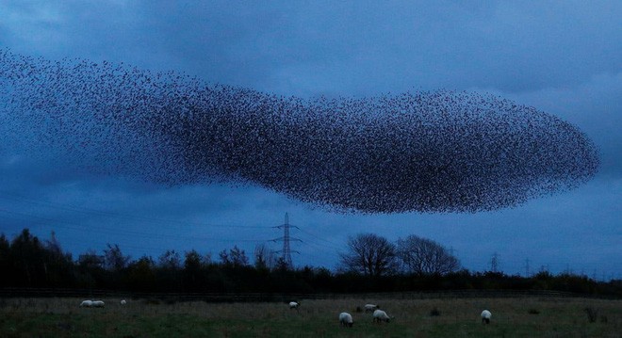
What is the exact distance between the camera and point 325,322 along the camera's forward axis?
33.0 meters

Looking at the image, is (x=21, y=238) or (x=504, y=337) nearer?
(x=504, y=337)

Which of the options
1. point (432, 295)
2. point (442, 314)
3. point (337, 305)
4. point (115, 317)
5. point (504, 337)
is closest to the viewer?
point (504, 337)

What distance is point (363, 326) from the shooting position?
31.7 metres

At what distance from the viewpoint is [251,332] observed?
28406mm

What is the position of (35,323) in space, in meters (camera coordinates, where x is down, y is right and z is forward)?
(6.08, -10.85, 29.39)

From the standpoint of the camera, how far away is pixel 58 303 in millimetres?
44688

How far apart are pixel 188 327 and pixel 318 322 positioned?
6.05 m

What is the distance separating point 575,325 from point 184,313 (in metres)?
18.2

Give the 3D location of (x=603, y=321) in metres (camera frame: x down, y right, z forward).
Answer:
(7.15, 13.70, 34.97)

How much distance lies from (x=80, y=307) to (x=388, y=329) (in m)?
19.1

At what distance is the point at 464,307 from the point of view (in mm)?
47188

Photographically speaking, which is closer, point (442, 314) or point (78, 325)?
point (78, 325)

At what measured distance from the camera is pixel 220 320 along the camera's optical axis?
33062 millimetres

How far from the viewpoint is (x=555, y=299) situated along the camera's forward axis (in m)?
62.5

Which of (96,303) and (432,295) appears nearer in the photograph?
(96,303)

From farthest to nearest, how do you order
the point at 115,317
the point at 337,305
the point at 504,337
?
the point at 337,305, the point at 115,317, the point at 504,337

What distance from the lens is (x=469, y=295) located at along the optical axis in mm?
71562

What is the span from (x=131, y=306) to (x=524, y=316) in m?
22.5

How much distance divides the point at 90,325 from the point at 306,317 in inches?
405

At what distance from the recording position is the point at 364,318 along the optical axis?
1415 inches

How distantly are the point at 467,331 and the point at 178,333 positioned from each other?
446 inches

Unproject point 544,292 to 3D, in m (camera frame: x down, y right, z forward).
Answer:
(12.76, 24.11, 77.19)
